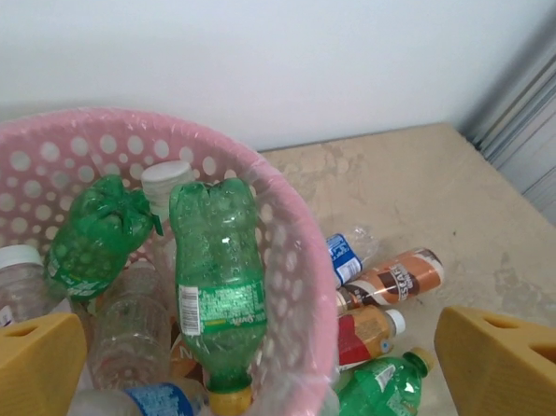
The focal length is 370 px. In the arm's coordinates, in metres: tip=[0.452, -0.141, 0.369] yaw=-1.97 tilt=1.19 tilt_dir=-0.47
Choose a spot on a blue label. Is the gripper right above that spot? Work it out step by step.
Blue label: pixel (164, 400)
Going straight down, the gripper lands: below the image
Offset right in the image ~ -0.025 m
Offset up in the image ~ 0.013 m
Image right, in the arm's axes = (cos(yaw), sin(yaw)) = (cos(-1.97), sin(-1.97)) = (-0.389, -0.921)
Image up, in the arm's axes = (-sin(yaw), cos(yaw)) = (0.921, -0.389)
Move = offset right * image right + offset up * image up = -0.025 * (-0.389, -0.921) + 0.013 * (0.921, -0.389) = (0.022, 0.018) m
Target = tip + move = (0.452, -0.141) + (0.022, 0.018) = (0.474, -0.123) m
Distance to move = sqrt(0.022**2 + 0.018**2) = 0.028 m
Lined up (within 0.02 m)? 0.028 >= 0.02, so no
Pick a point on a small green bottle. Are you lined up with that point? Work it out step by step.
Small green bottle: pixel (382, 390)
Going straight down, the gripper lands: below the image
Offset right in the image ~ 0.197 m
Offset up in the image ~ 0.065 m
Image right, in the arm's axes = (cos(yaw), sin(yaw)) = (cos(-1.97), sin(-1.97)) = (-0.389, -0.921)
Image up, in the arm's axes = (-sin(yaw), cos(yaw)) = (0.921, -0.389)
Move = offset right * image right + offset up * image up = 0.197 * (-0.389, -0.921) + 0.065 * (0.921, -0.389) = (-0.017, -0.207) m
Target = tip + move = (0.452, -0.141) + (-0.017, -0.207) = (0.435, -0.348) m
Distance to move = sqrt((-0.017)**2 + (-0.207)**2) = 0.208 m
Lined up (within 0.02 m)? 0.208 >= 0.02, so no
